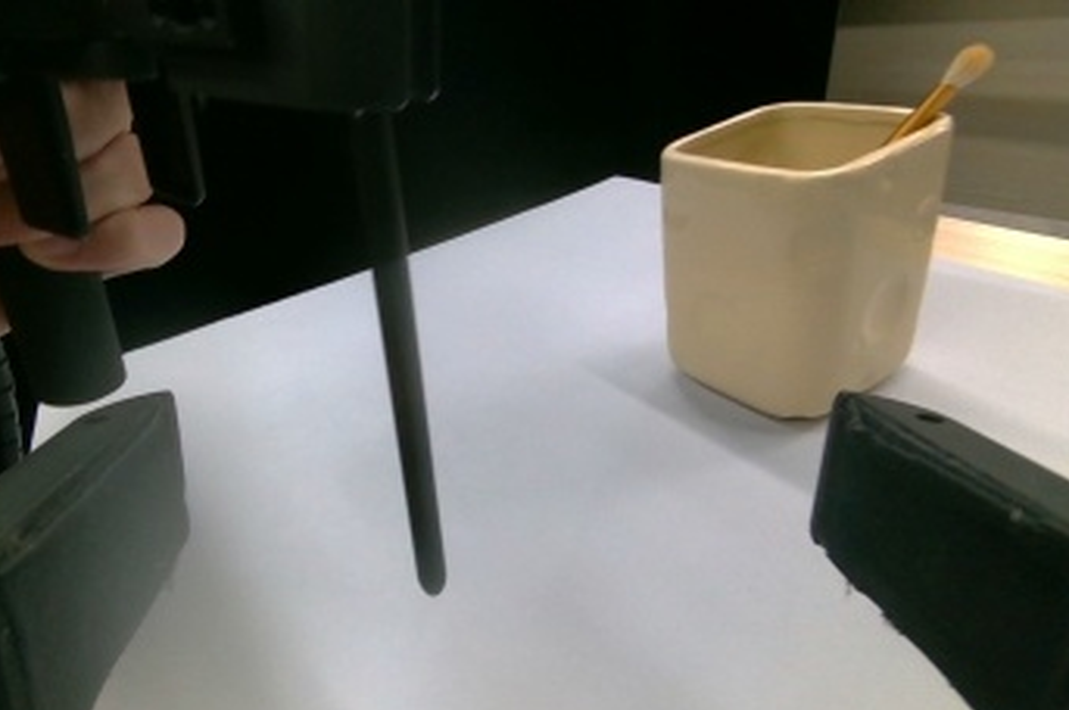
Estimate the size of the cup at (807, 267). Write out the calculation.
Real span ≈ 13.5 cm
Edge pixels: (807, 104), (807, 415)
Span in the image = 415 - 104 = 311 px
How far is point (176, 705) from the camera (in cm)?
22.9
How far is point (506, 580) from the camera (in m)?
0.246
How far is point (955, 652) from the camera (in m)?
0.072
